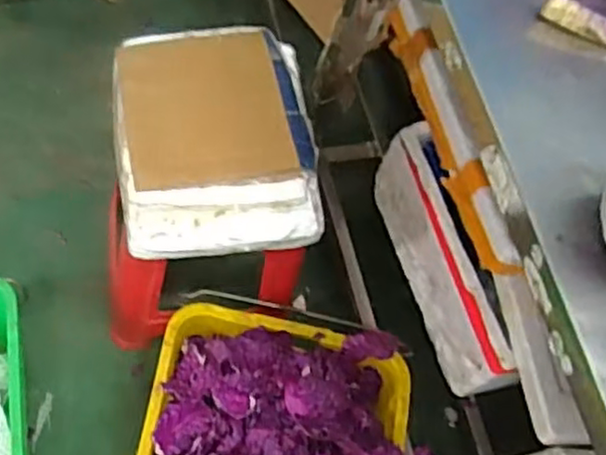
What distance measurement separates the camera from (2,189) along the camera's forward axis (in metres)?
1.460

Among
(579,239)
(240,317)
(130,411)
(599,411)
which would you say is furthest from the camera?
(130,411)

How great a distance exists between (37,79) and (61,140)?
0.188 m

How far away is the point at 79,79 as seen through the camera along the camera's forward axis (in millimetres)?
1589

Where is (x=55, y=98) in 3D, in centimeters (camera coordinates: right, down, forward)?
(-58.5, -30.6, 154.6)

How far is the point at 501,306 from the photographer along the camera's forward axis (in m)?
1.088

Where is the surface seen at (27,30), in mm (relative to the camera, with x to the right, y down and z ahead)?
(-701, -503, 1671)

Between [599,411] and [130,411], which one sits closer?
[599,411]

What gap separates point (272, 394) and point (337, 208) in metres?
0.446

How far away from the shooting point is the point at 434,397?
1386 millimetres

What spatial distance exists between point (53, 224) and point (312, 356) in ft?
2.257

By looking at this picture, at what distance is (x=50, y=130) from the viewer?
1.508 m

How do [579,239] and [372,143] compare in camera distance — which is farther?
[372,143]

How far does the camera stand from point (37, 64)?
1594 mm

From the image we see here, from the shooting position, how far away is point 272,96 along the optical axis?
104.7 centimetres

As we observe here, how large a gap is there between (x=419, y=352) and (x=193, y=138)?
27.85 inches

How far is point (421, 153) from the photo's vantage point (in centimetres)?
121.5

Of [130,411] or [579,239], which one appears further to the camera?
[130,411]

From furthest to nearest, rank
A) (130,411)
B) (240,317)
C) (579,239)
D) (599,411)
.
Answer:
(130,411), (240,317), (579,239), (599,411)

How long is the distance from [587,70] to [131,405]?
974 millimetres

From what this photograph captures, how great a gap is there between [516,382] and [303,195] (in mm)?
422

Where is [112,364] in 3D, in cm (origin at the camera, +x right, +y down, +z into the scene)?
(-39.3, 28.2, 132.0)

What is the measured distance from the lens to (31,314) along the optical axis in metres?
1.267
